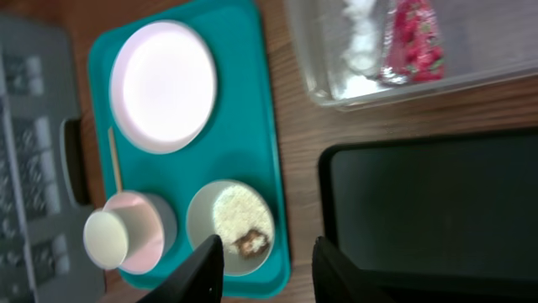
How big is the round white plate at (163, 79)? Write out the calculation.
Actual span: about 18.7 cm
Edges: (163, 21), (163, 152)
Apparent span = 152 - 21 = 131 px
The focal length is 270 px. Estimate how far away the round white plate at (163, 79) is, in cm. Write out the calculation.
Depth = focal length * actual span / apparent span = 270 * 18.7 / 131 = 38.5 cm
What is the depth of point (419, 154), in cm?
30.1
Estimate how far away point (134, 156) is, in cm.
44.3
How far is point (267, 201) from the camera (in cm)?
36.8
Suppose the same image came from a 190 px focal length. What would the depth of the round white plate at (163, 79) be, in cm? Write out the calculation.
Depth = focal length * actual span / apparent span = 190 * 18.7 / 131 = 27.1 cm
